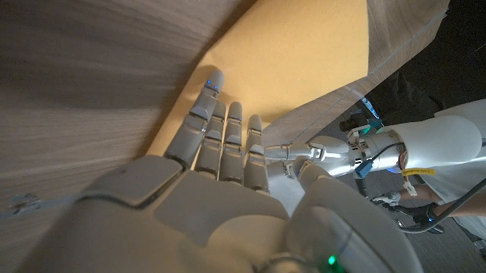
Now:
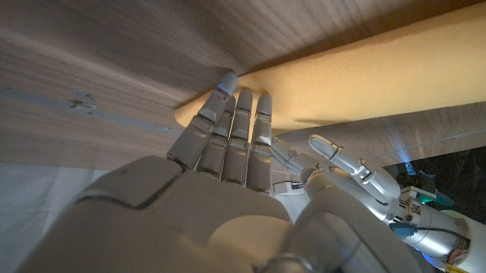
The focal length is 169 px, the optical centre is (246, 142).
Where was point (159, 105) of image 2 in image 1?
[102, 170]
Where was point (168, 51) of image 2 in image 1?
[82, 131]
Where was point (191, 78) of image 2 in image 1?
[117, 139]
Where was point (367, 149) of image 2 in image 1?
[312, 112]
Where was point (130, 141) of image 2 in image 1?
hidden
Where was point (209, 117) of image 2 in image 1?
moved
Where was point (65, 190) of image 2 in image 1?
out of view
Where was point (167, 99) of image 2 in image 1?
[107, 163]
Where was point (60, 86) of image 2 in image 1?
out of view
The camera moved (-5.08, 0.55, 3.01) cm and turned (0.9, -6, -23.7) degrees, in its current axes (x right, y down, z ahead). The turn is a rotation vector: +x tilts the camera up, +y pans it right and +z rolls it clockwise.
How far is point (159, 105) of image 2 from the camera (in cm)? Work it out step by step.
Same point in image 1: (102, 170)
Lens distortion: small
With the camera's turn undone = (102, 170) rotated by (-0.9, 6, 23.7) degrees = (130, 118)
Parallax in x = 130 − 159 = -29 px
Pixels from centre = 130 − 246 = -116 px
Depth = (focal length × move right − pixels from centre × move ahead) / parallax = (169 × (-5.08) − (-116) × 3.01) / (-29) = (-858.52 − (-349.16)) / (-29) = -509.36 / (-29) = 17.6 cm
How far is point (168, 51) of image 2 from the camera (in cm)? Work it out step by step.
Same point in image 1: (82, 131)
Lens distortion: small, but non-square pixels can throw off triangulation
Depth ≈ 12.8 cm
